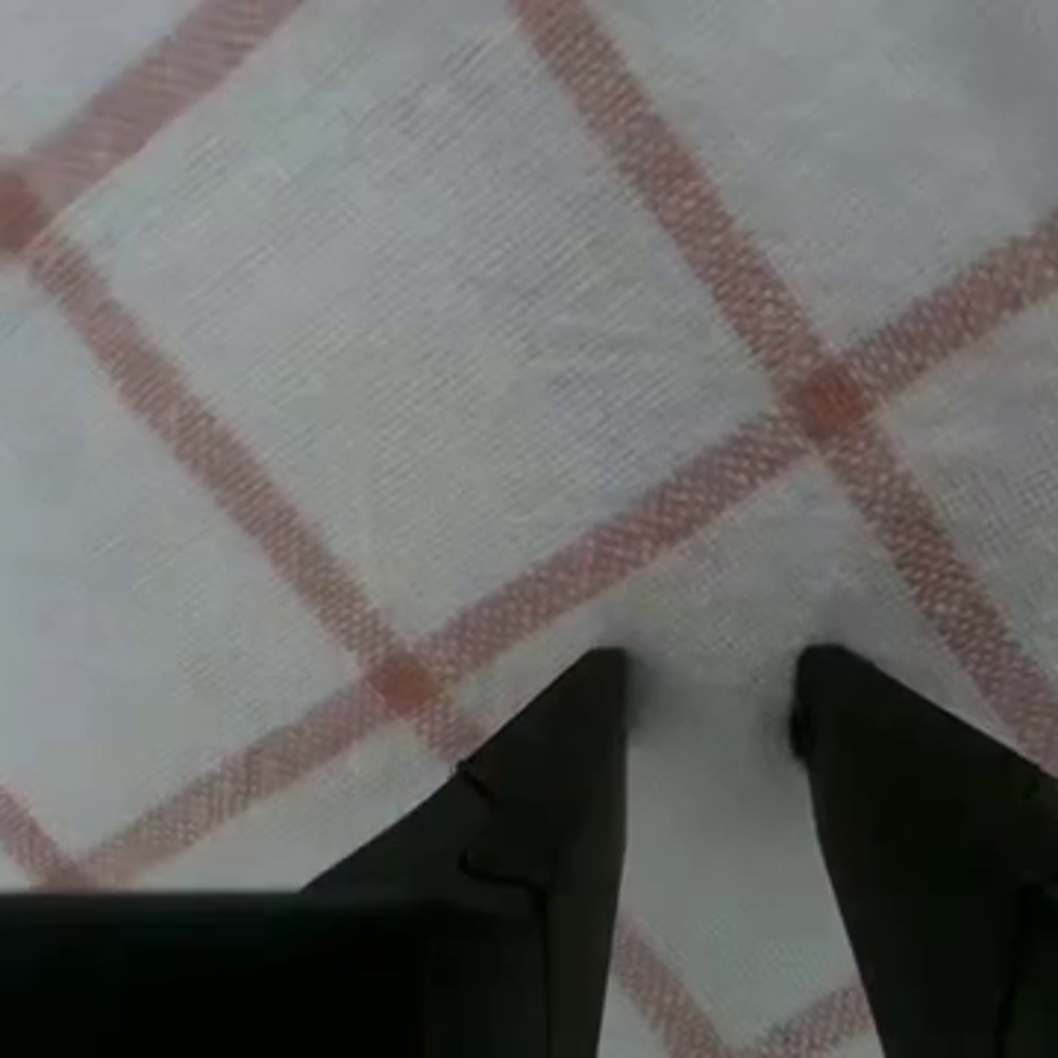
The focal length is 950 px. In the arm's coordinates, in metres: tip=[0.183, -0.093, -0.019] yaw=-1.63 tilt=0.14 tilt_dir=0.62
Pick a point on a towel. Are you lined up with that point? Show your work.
Towel: at (715, 630)
Spot straight below the gripper: (727, 693)
Gap right in the image ≈ -0.002 m
Gap up in the image ≈ 0.010 m
Image right, in the arm's axes = (cos(yaw), sin(yaw)) = (cos(-1.63), sin(-1.63)) = (-0.059, -0.998)
Image up, in the arm's axes = (-sin(yaw), cos(yaw)) = (0.998, -0.059)
Move = gap right * image right + gap up * image up = -0.002 * (-0.059, -0.998) + 0.010 * (0.998, -0.059) = (0.010, 0.001) m
New position = tip + move = (0.183, -0.093) + (0.010, 0.001) = (0.193, -0.092) m
Distance to move = sqrt(0.010^2 + 0.001^2) = 0.010 m
Lined up (within 0.02 m)? 0.010 < 0.02, so yes
